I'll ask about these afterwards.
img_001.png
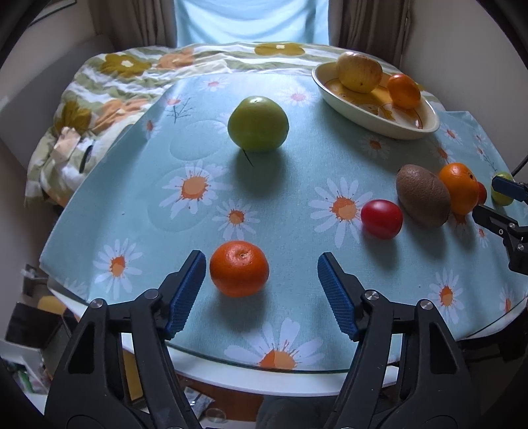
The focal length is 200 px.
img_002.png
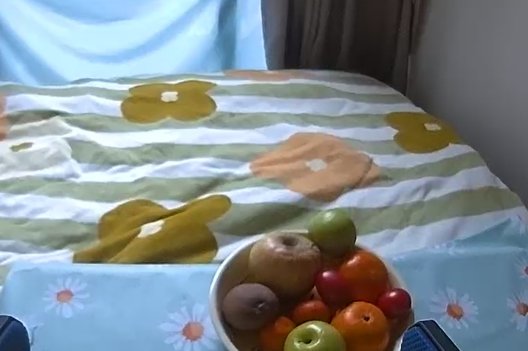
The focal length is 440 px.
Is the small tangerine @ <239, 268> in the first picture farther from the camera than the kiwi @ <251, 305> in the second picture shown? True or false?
false
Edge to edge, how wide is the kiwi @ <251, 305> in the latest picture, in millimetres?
about 52 millimetres
